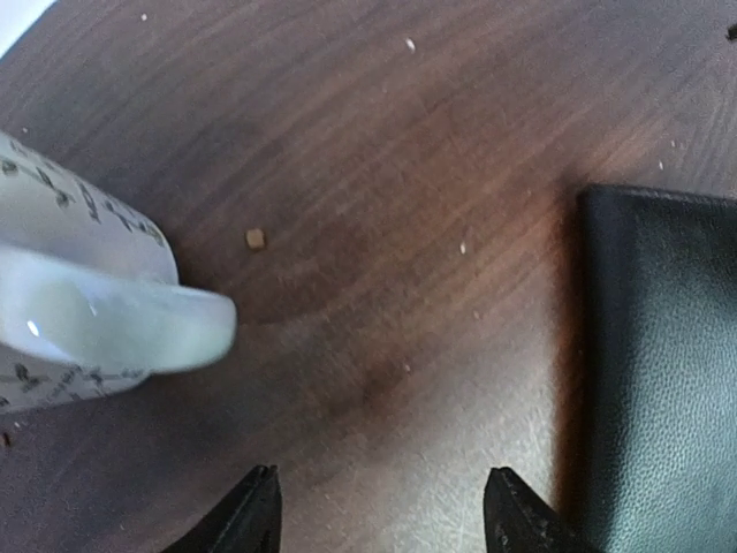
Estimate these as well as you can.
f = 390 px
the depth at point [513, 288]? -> 16.0 centimetres
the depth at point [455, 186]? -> 16.5 centimetres
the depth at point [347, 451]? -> 15.1 centimetres
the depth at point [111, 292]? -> 6.2 centimetres
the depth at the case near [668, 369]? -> 12.6 centimetres
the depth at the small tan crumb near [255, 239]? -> 16.0 centimetres
